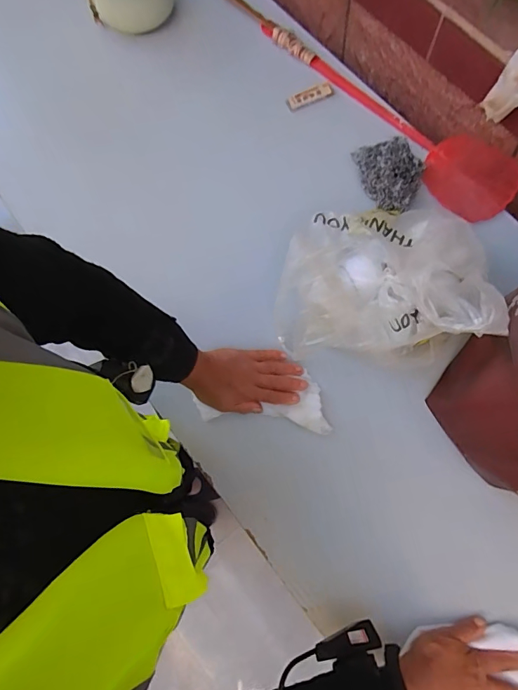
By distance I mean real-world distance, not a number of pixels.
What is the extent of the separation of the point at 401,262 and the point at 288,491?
13.13 inches

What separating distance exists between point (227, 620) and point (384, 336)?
101.0 centimetres

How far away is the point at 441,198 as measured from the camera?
667mm

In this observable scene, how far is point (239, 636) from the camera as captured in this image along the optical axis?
1105 mm

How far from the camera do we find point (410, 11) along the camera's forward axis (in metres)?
0.65

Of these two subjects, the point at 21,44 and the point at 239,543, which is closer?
the point at 21,44

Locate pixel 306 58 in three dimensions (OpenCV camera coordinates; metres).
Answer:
(0.085, -0.501, 0.751)

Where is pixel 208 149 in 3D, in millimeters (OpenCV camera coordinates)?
(-117, -461, 1022)

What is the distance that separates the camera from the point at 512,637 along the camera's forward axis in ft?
1.55

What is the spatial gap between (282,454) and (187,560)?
0.24 meters

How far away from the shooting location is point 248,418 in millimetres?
586

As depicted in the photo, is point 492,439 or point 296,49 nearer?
point 492,439

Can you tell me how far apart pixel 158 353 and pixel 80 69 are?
931mm

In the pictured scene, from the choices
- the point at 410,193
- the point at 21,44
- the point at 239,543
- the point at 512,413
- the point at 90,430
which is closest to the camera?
the point at 90,430

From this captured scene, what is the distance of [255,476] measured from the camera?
1.869 feet

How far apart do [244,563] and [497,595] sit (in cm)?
88.9

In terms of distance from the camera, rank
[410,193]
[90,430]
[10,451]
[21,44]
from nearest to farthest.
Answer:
[10,451], [90,430], [410,193], [21,44]

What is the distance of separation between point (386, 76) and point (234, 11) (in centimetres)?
31.3

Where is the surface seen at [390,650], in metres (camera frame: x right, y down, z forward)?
(0.139, 0.322, 0.423)

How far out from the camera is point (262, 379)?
57.4 cm

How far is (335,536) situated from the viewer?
1.786ft

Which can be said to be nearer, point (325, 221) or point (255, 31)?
point (325, 221)

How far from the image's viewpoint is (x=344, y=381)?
604mm
